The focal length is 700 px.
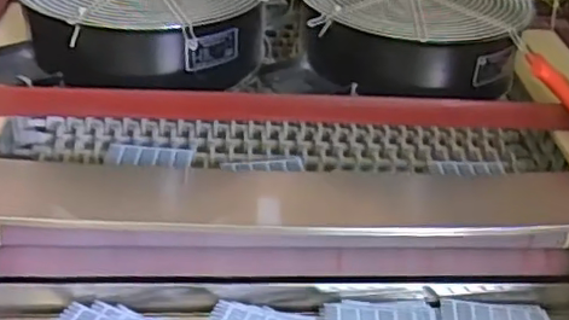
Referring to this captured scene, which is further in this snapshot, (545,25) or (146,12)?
(545,25)

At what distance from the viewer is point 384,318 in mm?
764

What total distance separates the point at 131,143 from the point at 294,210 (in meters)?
0.23

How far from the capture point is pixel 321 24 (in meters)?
0.88

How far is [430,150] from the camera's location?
94.8 centimetres

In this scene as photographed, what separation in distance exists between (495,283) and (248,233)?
0.969 ft

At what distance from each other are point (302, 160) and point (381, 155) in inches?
4.31

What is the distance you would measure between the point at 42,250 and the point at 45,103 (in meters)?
0.22

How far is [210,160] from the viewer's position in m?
0.89

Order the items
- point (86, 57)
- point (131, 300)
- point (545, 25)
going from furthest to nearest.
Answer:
point (545, 25) > point (86, 57) > point (131, 300)

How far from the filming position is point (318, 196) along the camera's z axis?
0.90 metres

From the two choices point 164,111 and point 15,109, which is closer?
point 15,109

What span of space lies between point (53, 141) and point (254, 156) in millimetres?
257

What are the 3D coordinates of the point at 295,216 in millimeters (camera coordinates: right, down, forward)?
(14, 73, 903)

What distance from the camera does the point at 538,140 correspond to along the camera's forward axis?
37.81 inches

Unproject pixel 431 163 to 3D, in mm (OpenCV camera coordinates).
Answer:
(194, 5, 912)

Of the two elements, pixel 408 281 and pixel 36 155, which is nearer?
pixel 408 281

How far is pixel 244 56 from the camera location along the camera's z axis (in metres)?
0.92

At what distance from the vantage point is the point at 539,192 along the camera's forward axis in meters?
0.85

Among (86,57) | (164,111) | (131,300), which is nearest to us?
(131,300)

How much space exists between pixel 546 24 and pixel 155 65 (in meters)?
0.66

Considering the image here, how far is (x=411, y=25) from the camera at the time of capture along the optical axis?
855mm

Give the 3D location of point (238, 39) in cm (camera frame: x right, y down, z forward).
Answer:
(-5.7, -15.1, 88.7)
